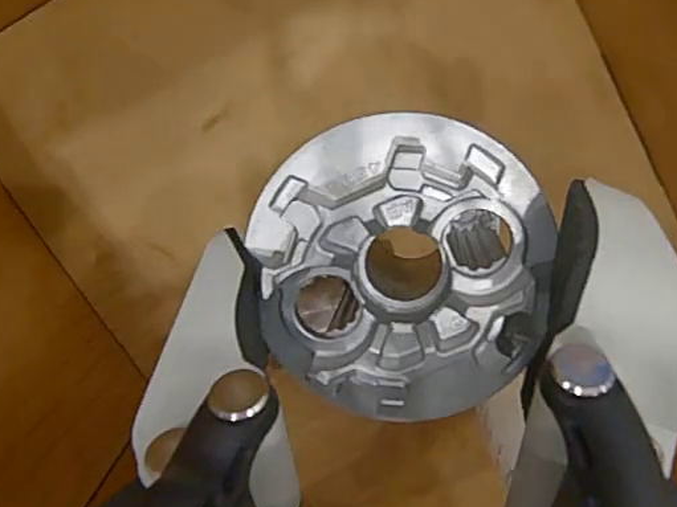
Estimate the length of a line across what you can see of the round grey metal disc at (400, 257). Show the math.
True span ≈ 5.4 cm
Edges: (400, 113), (400, 420)
Apparent span = 420 - 113 = 307 px
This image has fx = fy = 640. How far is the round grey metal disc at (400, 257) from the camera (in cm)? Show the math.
Depth = focal length × true span / apparent span = 640 × 5.4 / 307 = 11.3 cm
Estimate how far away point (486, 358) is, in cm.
11.0
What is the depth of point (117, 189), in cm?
23.5
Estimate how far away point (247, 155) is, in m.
0.238
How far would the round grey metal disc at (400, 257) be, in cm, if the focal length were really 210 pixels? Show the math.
Depth = focal length × true span / apparent span = 210 × 5.4 / 307 = 3.7 cm
